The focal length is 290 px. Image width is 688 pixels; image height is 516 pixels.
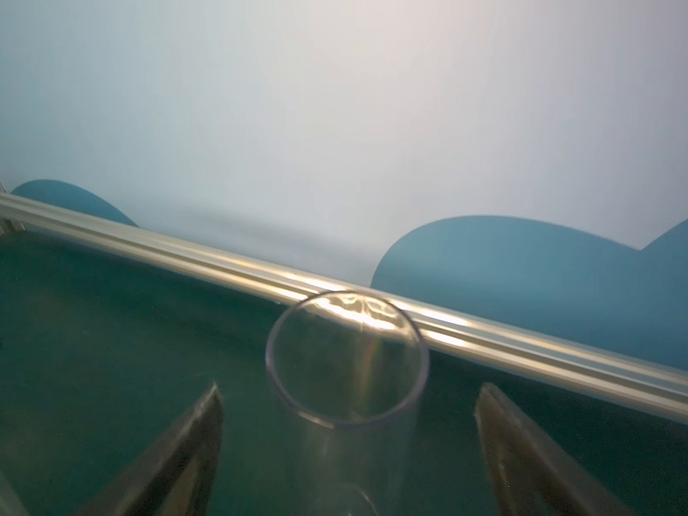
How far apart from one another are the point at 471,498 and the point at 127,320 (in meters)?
0.453

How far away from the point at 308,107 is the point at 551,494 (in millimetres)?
309

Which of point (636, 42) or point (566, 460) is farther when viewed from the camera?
point (636, 42)

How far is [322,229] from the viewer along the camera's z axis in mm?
365

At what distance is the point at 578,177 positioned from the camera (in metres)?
0.246

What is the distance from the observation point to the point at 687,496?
277mm

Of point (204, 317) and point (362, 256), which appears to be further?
point (204, 317)

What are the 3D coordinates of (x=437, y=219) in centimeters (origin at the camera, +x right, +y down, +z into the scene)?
(10.0, -3.9, 30.7)

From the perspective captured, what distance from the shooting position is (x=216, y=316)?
1.394 feet

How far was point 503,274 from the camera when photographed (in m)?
0.314

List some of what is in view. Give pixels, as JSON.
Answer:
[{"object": "upright wine glass", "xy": [346, 353]}]

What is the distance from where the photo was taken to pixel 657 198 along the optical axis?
234mm

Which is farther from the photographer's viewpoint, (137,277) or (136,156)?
(137,277)

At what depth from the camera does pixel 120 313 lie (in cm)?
42.4

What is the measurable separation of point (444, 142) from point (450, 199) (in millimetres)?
54

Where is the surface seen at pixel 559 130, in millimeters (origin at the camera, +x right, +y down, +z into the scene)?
(177, -99, 233)

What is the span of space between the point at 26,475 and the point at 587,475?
0.412 m

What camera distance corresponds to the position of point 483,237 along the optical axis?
30.0cm
